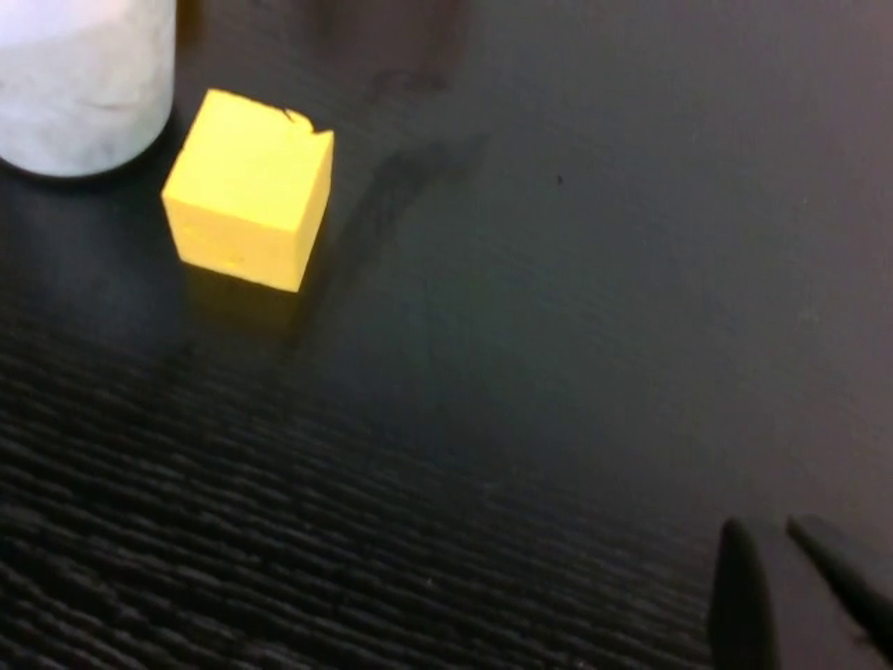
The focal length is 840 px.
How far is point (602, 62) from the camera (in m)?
0.315
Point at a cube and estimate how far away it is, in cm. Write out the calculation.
Location: (249, 182)
Opposite edges: (221, 272), (272, 108)
Size in the image = √((272 - 221)² + (272 - 108)²) = 172 px
Real size ≈ 4.9 cm
Distance = focal length · real size / size in the image = 840 · 4.9 / 172 = 23.9 cm
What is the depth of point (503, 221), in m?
0.278
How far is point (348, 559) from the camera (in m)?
0.224
